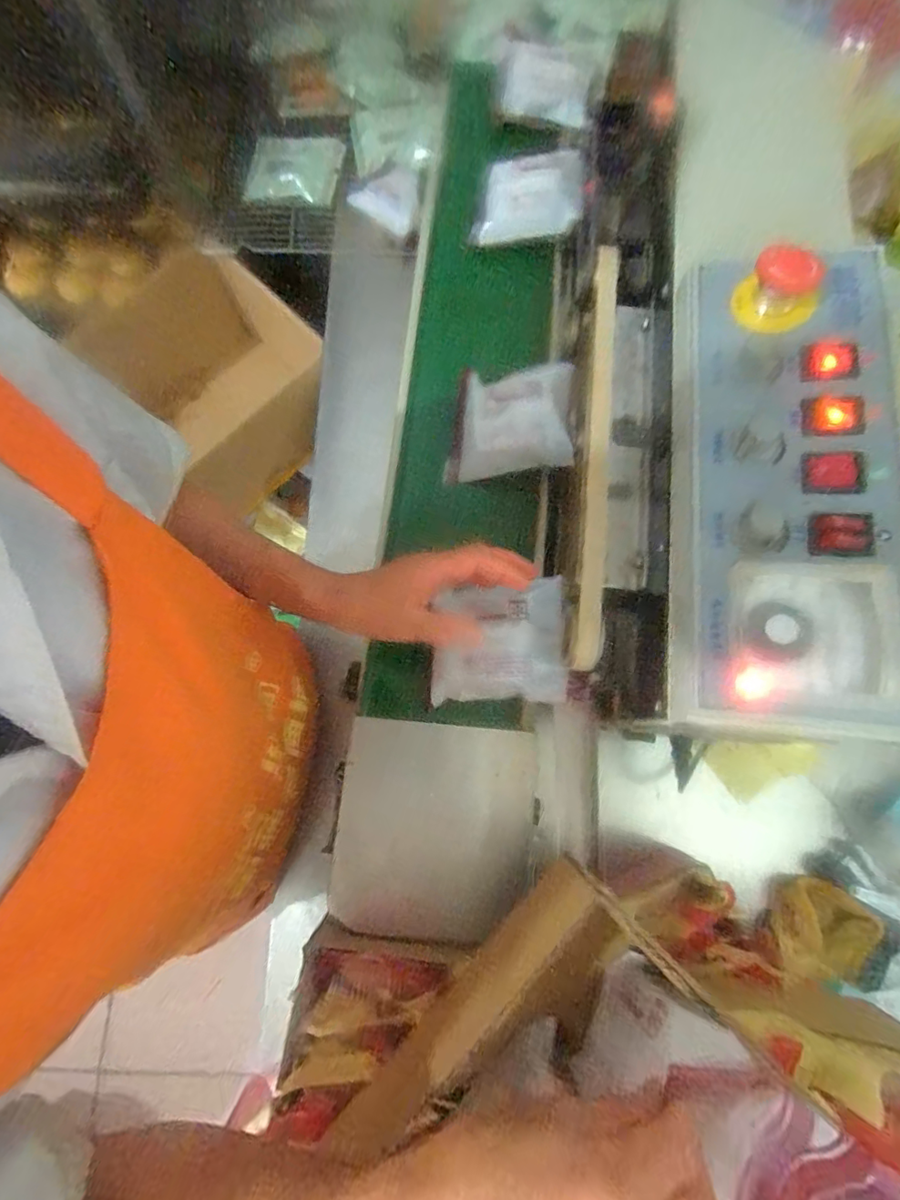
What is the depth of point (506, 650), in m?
0.40
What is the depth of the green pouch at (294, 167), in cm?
75.1
